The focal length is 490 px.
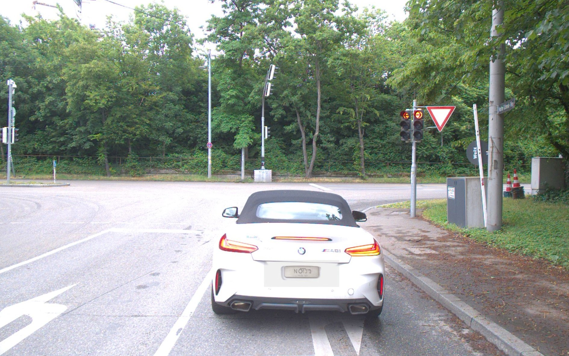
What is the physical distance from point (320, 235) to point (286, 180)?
115 ft

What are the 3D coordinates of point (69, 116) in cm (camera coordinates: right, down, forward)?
(-1768, -484, 4007)

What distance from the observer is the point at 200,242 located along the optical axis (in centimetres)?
1062

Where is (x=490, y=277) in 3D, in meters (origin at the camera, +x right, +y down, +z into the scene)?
(2.91, 1.34, 6.84)

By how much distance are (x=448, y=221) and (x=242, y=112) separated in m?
29.6

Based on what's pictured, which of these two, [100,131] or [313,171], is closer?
[100,131]

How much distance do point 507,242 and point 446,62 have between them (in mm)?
8246

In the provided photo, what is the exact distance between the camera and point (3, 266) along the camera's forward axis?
295 inches

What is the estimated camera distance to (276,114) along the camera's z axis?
131 ft

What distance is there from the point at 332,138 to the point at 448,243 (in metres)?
30.3

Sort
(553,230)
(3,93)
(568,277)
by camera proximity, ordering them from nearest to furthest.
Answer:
(568,277), (553,230), (3,93)

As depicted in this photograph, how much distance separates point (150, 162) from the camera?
4082 cm

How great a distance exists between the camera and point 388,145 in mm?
41255

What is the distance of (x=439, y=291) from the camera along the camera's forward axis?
6.13 metres

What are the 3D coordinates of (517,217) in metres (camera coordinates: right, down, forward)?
(6.24, 1.01, 12.97)

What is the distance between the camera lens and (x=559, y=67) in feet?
23.8

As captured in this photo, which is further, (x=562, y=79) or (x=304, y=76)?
(x=304, y=76)

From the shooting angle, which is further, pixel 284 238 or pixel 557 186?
pixel 557 186

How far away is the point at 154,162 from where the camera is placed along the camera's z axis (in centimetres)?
4140

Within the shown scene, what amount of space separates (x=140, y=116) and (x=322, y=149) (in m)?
15.9

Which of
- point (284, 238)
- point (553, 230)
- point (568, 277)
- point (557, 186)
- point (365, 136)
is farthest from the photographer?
point (365, 136)

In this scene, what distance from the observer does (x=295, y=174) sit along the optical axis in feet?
134

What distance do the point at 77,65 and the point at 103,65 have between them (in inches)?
163
